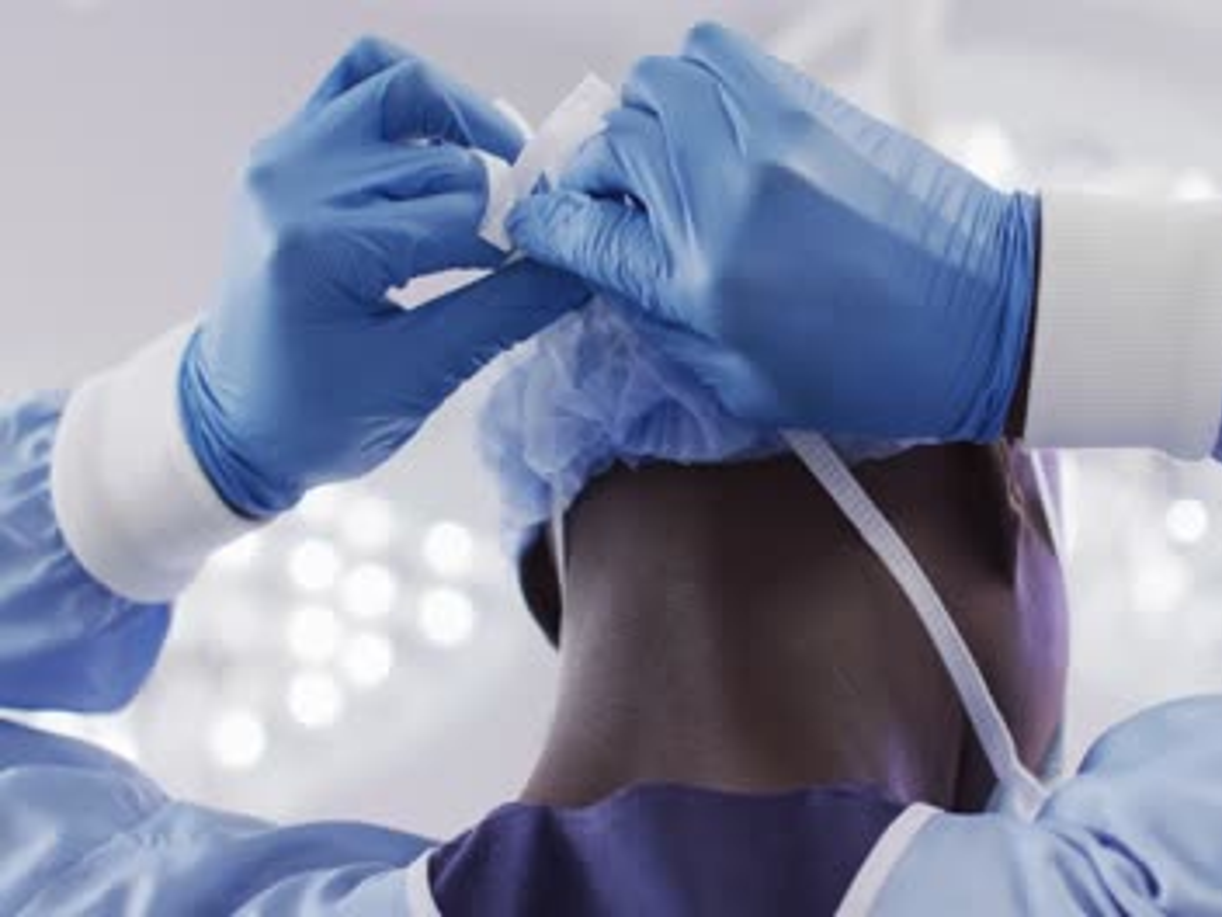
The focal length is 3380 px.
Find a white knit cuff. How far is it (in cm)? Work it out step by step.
Position in the image: (137, 481)
Edge pixels: (119, 366), (154, 599)
Apparent size = √((154 - 119)² + (599 - 366)²) = 236 px
Real size ≈ 8.1 cm
Distance = focal length × real size / apparent size = 3380 × 8.1 / 236 = 116.0 cm
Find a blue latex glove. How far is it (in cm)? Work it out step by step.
Position in the image: (796, 248)
Edge pixels: (588, 144), (1018, 366)
Apparent size = √((1018 - 588)² + (366 - 144)²) = 484 px
Real size ≈ 14.3 cm
Distance = focal length × real size / apparent size = 3380 × 14.3 / 484 = 99.9 cm
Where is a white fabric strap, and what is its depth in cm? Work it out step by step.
Position in the image: (928, 616)
Edge pixels: (803, 432), (1039, 804)
Apparent size = √((1039 - 803)² + (804 - 432)²) = 441 px
Real size ≈ 13.8 cm
Distance = focal length × real size / apparent size = 3380 × 13.8 / 441 = 105.8 cm
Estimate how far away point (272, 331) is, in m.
1.070
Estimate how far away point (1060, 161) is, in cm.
139.9
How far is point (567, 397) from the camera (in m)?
1.068
